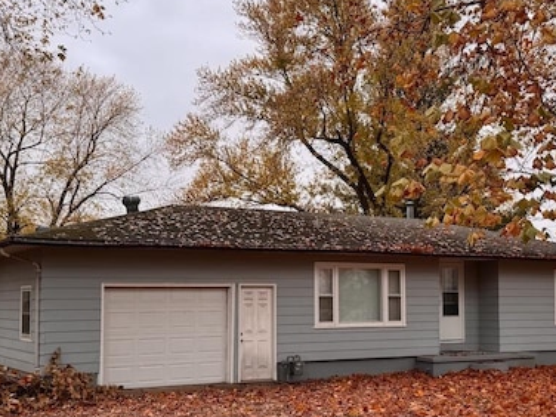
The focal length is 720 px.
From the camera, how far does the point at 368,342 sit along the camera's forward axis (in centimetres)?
1575

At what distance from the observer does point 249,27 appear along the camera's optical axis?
96.6ft

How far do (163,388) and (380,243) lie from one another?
18.4 feet

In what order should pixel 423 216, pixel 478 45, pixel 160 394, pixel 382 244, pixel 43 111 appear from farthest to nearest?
pixel 43 111
pixel 423 216
pixel 382 244
pixel 160 394
pixel 478 45

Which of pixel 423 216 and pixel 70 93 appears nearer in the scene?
pixel 423 216

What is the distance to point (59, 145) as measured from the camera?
3463 centimetres

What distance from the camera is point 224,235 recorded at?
1472cm

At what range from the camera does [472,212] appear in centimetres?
673

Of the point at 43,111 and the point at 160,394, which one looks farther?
the point at 43,111

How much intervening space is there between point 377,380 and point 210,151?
16.7m

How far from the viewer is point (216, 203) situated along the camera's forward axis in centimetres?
2968

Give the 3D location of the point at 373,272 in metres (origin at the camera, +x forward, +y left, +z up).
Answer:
(16.18, -2.17, -1.46)

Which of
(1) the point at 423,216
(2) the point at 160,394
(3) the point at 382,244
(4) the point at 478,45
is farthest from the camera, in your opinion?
(1) the point at 423,216

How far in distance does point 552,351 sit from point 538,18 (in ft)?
41.5

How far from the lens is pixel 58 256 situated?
13267mm

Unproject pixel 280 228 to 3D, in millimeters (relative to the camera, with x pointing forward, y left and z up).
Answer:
(16197, -61, -453)

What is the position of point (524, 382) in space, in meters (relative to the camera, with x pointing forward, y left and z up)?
(14.06, -4.99, -3.52)

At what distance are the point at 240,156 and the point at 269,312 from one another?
14.8 meters

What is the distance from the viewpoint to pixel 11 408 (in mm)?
11364

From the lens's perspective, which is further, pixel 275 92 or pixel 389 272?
pixel 275 92

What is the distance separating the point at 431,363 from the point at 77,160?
941 inches

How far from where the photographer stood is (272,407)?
1142 cm

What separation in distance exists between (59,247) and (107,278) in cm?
105
